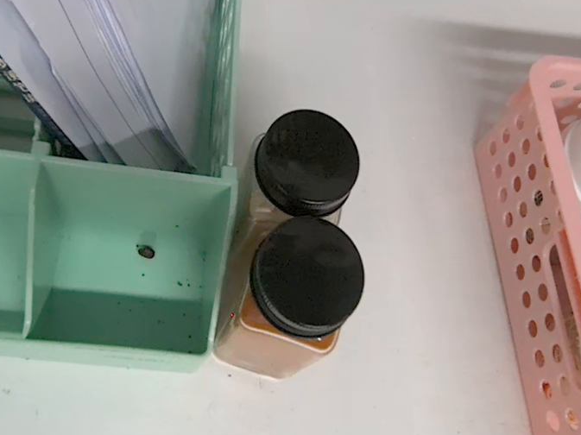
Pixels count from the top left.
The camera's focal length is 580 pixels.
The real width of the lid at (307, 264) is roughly 1.6 inches.
